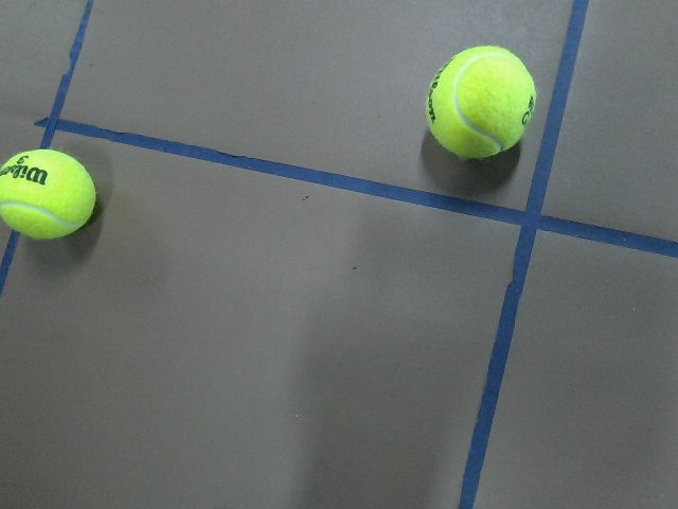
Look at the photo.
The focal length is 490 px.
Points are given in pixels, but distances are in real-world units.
Question: Give me the direct distance from point <513, 127> to point <171, 218>.
Answer: 26.3 centimeters

Question: Give me the direct distance from point <12, 162> to point <108, 353>.
Answer: 15.9 centimeters

Question: Give me the direct distance from point <540, 22> to point <264, 471>.
Answer: 37.9 centimeters

Question: From the camera's point of view, which is nearer: point <264, 471> or point <513, 127>?
Answer: point <513, 127>

Question: From this vantage point, how far off is point <540, 22>?
Answer: 35.0 centimeters

Question: I'm trying to figure out if point <12, 162> or point <486, 77> is closer to the camera. Which?
Answer: point <486, 77>

